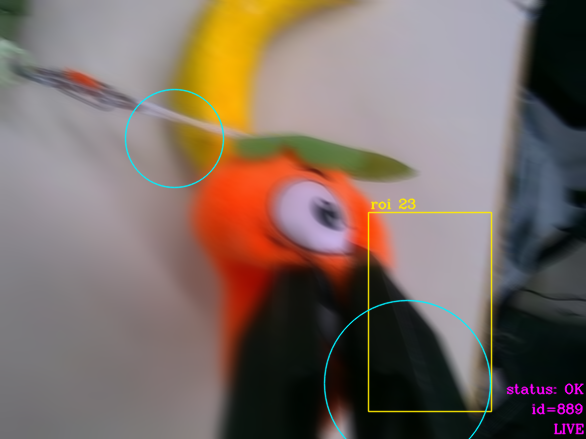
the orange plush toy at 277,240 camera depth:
8 cm
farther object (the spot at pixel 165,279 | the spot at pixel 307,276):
The spot at pixel 165,279
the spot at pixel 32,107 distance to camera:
13 cm
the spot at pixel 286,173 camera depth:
9 cm
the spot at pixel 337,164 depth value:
10 cm
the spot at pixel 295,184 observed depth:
9 cm
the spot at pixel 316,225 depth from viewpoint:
8 cm
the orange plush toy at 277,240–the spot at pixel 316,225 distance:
1 cm
